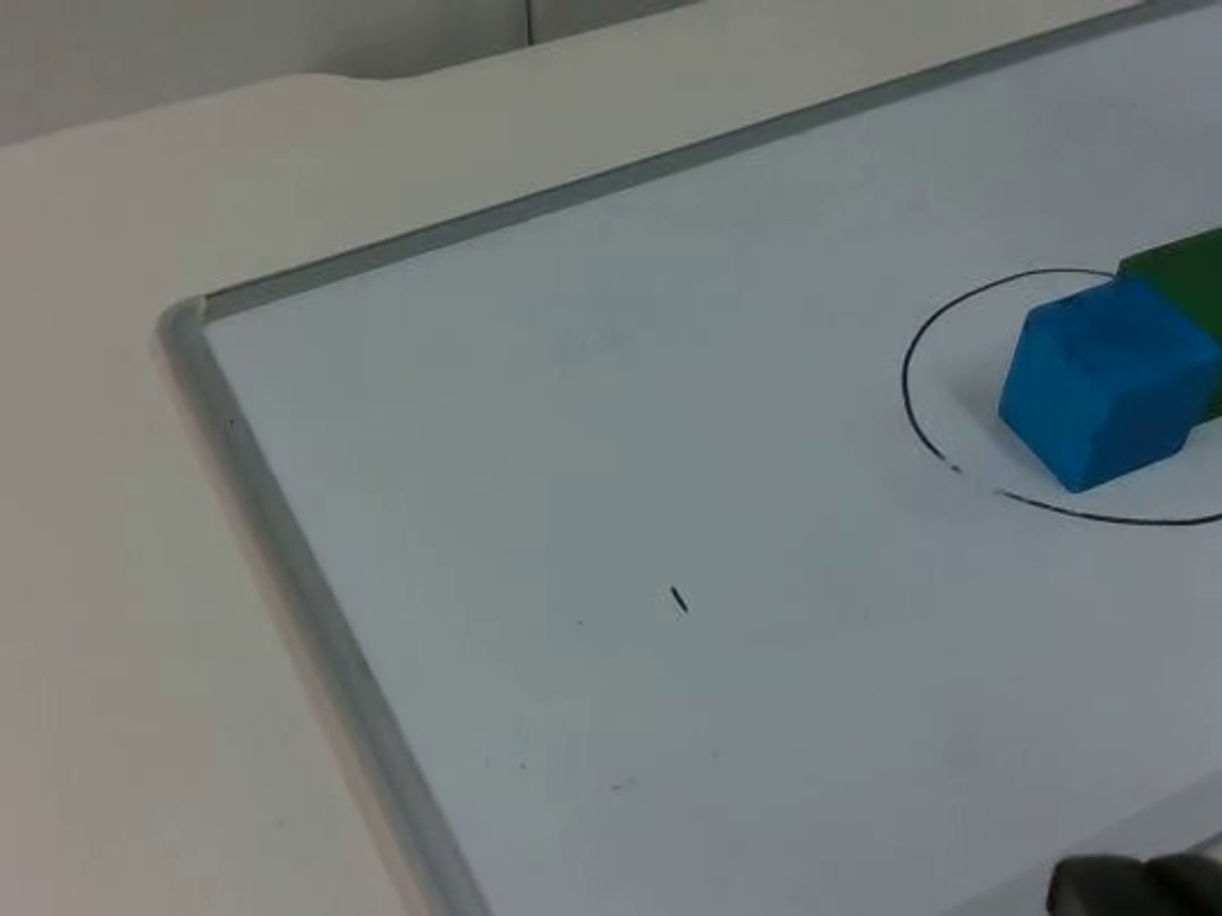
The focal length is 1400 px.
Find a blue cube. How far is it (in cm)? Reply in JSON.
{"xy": [1113, 375], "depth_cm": 48.1}
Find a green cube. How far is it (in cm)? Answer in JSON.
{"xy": [1214, 275], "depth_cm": 51.3}
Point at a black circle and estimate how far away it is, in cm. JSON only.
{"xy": [1051, 508], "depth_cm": 51.0}
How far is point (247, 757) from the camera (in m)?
0.450
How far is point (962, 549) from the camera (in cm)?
49.9
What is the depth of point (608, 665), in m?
0.469
